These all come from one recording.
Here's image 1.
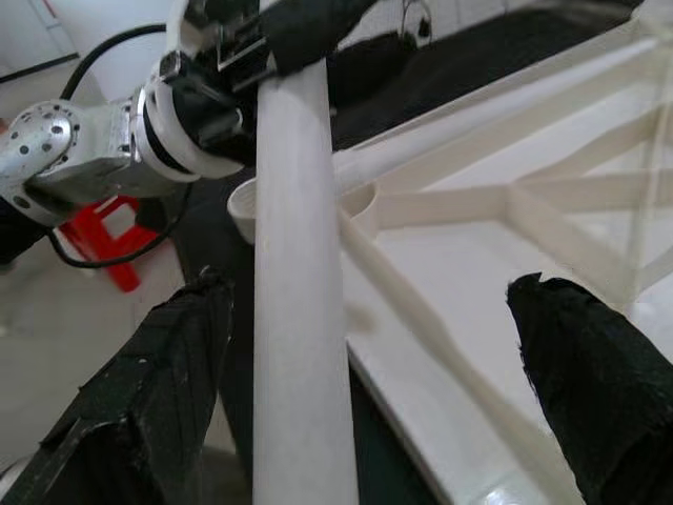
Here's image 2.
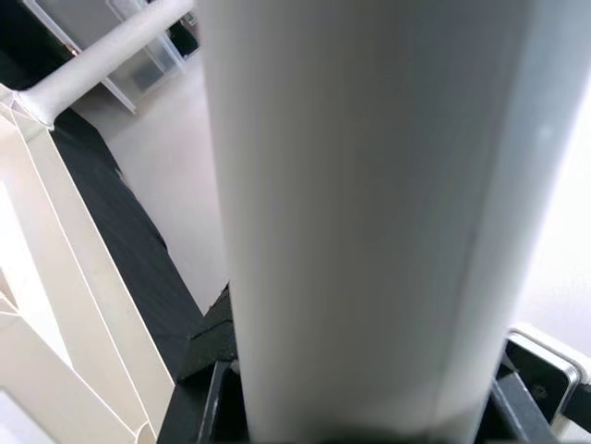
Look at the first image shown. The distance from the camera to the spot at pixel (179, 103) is 0.194 m.
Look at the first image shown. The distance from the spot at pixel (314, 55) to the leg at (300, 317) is 0.105 m.
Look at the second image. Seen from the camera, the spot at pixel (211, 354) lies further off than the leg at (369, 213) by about 0.025 m.
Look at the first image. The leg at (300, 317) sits 0.138 m from the camera.
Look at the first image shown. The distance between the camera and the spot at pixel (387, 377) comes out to 0.240 m.
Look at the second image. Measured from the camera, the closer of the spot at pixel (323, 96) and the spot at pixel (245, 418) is the spot at pixel (323, 96).
